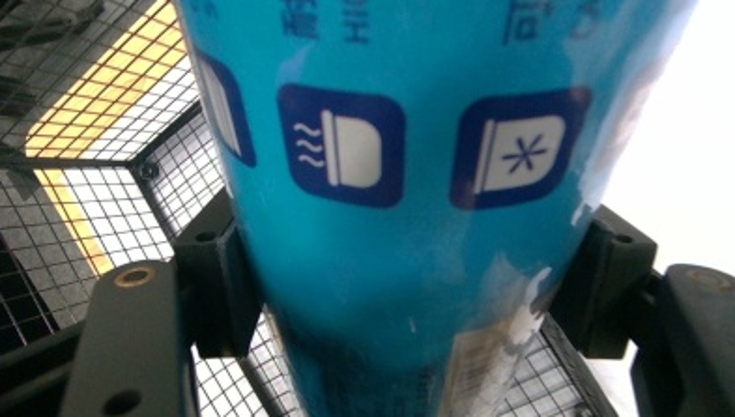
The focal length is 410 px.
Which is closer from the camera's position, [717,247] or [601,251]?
[601,251]

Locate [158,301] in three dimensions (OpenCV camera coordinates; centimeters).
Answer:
(-3.4, 1.5, 6.6)

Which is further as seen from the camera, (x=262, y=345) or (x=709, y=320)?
(x=262, y=345)

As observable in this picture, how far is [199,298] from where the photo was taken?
7.8cm

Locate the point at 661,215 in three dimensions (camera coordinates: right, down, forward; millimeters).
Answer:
(165, 4, 224)

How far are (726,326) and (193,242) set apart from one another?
0.088 meters

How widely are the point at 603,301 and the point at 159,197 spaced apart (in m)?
0.314

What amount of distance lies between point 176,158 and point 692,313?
1.047ft

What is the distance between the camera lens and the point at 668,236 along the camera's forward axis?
0.737 ft

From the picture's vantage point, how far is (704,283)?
6.9cm

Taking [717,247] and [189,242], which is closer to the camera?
[189,242]

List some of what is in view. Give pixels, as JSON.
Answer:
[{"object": "tube", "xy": [414, 182]}]

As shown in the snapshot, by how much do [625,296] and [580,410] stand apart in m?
0.216

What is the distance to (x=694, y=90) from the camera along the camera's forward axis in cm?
21.4

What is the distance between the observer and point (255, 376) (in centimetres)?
29.7

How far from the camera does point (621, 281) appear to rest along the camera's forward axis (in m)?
0.077

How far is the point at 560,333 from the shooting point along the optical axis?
0.241 m

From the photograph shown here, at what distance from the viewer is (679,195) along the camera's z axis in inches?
8.70
